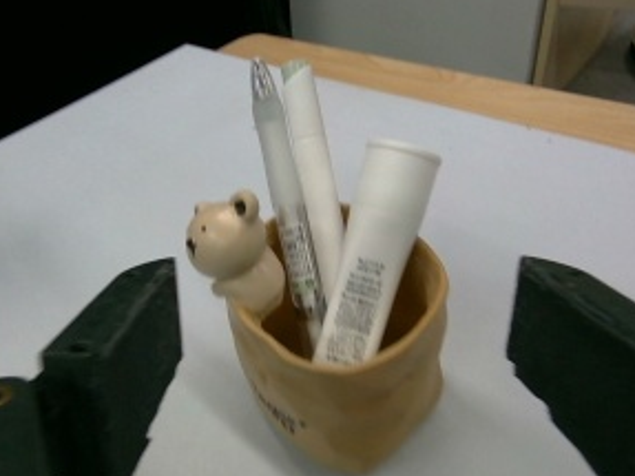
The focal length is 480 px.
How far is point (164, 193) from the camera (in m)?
0.349
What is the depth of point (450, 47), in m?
1.424
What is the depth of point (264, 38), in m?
0.589
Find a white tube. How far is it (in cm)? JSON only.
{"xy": [377, 249], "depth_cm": 15.0}
